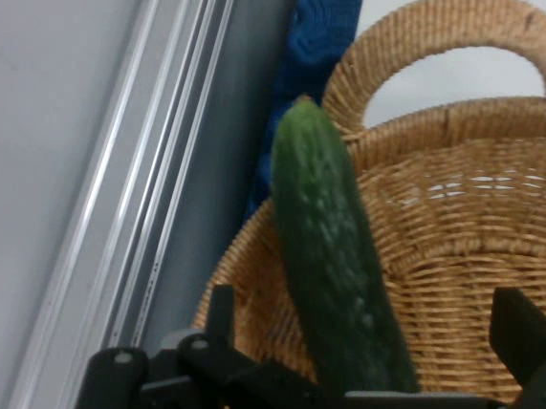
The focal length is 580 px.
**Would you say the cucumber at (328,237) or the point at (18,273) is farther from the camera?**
point at (18,273)

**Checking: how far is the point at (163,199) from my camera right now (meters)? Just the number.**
0.461

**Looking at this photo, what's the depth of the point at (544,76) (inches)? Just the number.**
9.2

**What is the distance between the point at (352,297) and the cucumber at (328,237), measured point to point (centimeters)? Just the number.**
2.4

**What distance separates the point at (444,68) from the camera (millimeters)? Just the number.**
370

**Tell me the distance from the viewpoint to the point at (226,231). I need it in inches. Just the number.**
25.9

